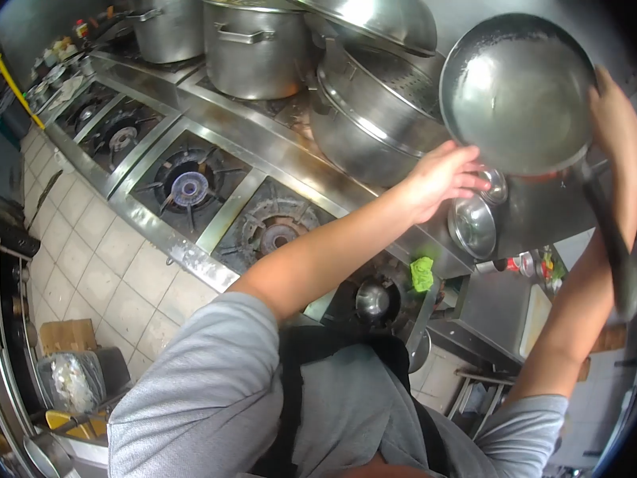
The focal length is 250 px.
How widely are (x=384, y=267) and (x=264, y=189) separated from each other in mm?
446

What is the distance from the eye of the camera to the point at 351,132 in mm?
466

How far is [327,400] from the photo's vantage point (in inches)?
7.47

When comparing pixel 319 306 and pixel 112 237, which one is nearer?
pixel 319 306

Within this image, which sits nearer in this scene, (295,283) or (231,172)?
(295,283)

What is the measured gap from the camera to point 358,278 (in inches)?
29.58

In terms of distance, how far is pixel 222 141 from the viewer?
0.74m

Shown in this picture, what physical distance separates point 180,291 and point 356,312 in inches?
40.93

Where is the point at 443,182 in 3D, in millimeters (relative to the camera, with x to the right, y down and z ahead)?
(150, -67, 262)

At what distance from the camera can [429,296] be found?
0.75 metres

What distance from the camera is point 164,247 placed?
60.0cm

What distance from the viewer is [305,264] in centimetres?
27.4

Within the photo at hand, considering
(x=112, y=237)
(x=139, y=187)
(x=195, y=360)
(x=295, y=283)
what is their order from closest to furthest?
(x=195, y=360), (x=295, y=283), (x=139, y=187), (x=112, y=237)

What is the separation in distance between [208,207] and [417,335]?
774mm

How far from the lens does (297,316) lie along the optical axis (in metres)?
0.64

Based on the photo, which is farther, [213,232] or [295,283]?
[213,232]

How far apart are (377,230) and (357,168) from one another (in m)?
0.40

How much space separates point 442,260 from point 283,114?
701 mm

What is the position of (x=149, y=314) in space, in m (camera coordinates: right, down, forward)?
(-0.981, 0.452, 1.141)

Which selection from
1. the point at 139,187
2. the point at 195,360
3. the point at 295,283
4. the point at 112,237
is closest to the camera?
the point at 195,360

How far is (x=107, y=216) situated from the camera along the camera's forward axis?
3.701 feet

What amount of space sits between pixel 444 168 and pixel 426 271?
1.799 ft

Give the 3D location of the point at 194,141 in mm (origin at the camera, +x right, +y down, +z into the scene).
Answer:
(-414, -331, 703)
